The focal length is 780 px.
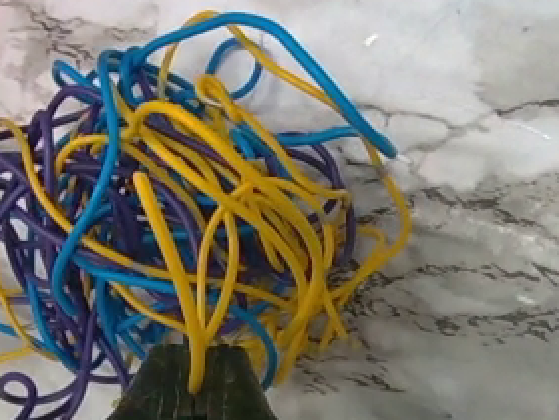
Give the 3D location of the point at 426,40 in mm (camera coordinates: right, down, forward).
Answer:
(32, -37, 177)

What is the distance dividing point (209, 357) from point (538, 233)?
72 mm

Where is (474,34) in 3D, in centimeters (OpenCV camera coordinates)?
(4.1, -3.7, 17.2)

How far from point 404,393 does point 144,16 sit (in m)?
0.125

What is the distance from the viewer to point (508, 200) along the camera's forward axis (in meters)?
0.163

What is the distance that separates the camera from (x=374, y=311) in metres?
0.174

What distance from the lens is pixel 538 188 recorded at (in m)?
0.161

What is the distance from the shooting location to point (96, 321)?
16.3 centimetres

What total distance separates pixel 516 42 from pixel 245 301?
0.078m

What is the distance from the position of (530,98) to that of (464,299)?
43 mm

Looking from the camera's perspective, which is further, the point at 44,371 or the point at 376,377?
the point at 44,371

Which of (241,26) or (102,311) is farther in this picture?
(241,26)

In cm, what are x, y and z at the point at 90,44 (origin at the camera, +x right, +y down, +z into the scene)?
(-5.5, -4.8, 22.8)

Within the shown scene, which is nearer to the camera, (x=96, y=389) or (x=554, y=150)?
(x=554, y=150)

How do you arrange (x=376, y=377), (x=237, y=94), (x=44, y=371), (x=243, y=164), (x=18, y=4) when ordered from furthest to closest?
(x=18, y=4) > (x=44, y=371) > (x=237, y=94) > (x=376, y=377) > (x=243, y=164)

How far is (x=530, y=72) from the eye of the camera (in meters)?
0.165

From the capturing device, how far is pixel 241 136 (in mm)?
160

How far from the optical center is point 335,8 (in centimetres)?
19.0

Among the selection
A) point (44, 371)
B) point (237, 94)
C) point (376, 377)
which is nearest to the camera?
point (376, 377)

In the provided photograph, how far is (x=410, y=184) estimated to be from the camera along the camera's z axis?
0.174 meters

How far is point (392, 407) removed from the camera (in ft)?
0.552

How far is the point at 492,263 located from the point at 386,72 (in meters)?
0.050

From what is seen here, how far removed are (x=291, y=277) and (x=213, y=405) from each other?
0.050 metres
